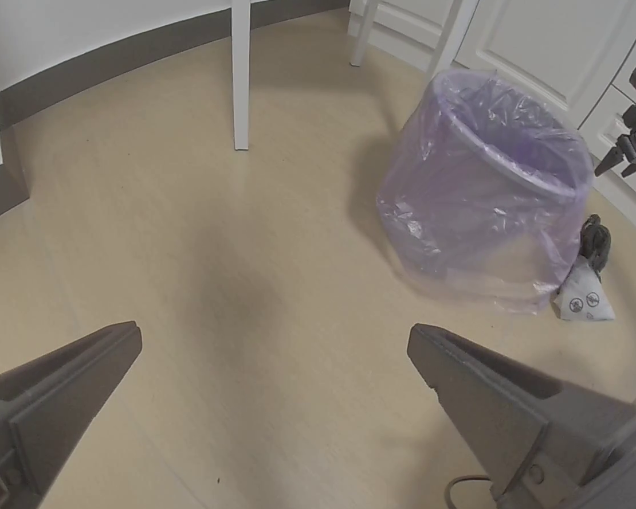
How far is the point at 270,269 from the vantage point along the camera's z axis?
417 mm

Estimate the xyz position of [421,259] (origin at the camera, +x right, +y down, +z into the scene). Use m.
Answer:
(0.130, 0.009, 0.374)

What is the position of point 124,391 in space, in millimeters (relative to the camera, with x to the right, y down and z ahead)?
(-221, 175, 304)

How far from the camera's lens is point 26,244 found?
0.337 m

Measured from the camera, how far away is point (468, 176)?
0.893 feet

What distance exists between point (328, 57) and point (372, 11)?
7.48 inches

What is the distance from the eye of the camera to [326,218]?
1.554 feet

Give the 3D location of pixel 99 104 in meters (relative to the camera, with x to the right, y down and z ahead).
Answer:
(-0.492, -0.320, 0.498)

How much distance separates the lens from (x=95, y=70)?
49.7 centimetres

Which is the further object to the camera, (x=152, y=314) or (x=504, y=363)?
(x=152, y=314)

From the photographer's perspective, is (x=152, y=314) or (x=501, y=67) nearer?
(x=152, y=314)

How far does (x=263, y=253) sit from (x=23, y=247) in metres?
0.387

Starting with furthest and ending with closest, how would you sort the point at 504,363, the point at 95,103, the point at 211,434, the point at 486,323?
the point at 95,103 → the point at 486,323 → the point at 211,434 → the point at 504,363

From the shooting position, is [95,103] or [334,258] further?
[95,103]

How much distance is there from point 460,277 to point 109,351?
0.360 m

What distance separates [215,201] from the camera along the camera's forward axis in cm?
44.9

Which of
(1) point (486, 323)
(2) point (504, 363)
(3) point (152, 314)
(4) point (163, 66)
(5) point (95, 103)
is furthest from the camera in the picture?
(4) point (163, 66)

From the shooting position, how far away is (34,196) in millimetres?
370

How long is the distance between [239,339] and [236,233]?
0.507 feet

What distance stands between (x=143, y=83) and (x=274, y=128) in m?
0.363

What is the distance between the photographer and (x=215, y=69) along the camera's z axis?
2.041 ft

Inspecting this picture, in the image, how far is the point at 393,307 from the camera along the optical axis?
42.6 centimetres

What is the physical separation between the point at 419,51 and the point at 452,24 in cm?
50.8
